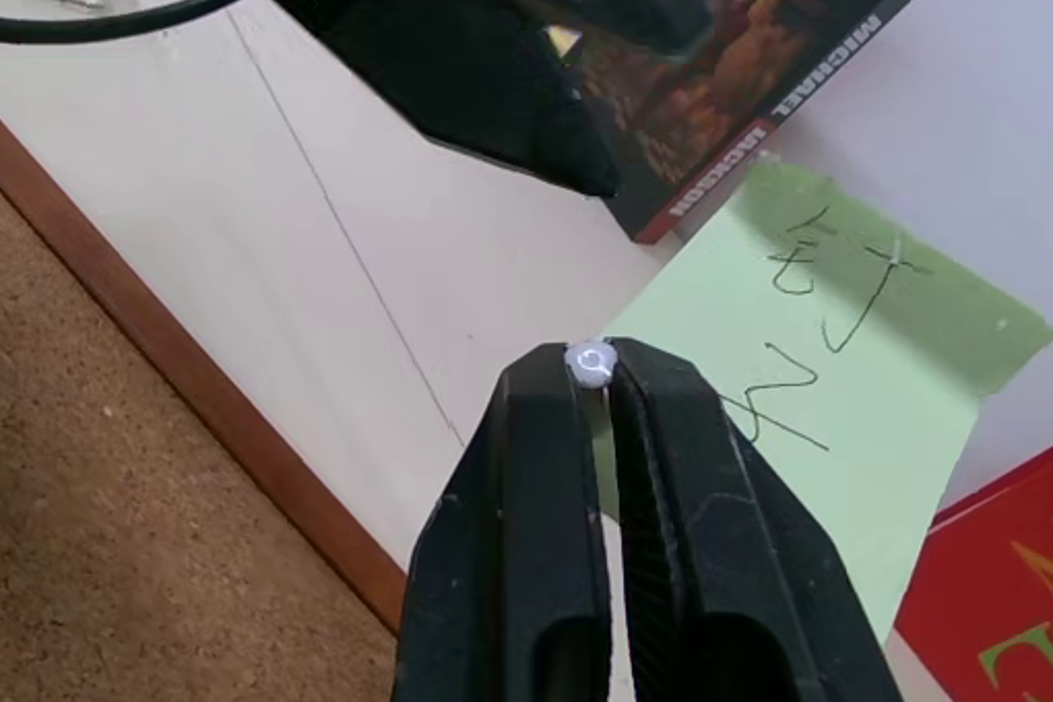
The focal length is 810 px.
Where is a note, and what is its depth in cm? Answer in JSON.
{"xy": [853, 347], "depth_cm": 12.9}
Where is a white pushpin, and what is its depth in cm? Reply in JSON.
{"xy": [591, 358], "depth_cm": 9.9}
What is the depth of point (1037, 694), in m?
0.441
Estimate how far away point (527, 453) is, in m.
0.071
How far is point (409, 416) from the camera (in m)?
0.322
